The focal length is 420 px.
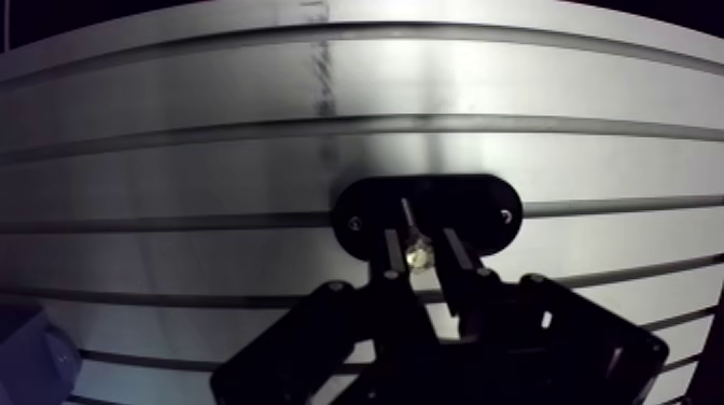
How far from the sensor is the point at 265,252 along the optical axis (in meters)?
0.230

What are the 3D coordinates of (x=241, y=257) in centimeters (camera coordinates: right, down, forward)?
(-6.0, 2.9, 23.1)

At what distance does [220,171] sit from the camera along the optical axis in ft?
0.715

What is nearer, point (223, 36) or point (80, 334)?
point (223, 36)

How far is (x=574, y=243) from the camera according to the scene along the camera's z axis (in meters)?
0.229

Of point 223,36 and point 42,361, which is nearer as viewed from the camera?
point 223,36

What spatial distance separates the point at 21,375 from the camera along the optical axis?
20.0cm

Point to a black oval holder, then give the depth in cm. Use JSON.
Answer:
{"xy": [481, 210], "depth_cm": 20.9}

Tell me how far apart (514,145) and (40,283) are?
328 millimetres

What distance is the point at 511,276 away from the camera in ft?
0.767

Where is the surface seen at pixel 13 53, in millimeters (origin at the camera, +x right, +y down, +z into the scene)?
(-223, -103, 195)

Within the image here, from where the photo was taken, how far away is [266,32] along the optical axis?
205 millimetres

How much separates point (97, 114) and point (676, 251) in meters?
0.400

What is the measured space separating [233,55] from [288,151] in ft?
0.196

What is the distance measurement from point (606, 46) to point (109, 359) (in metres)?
0.399

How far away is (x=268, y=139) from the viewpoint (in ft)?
0.701

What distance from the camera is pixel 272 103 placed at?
0.684 feet
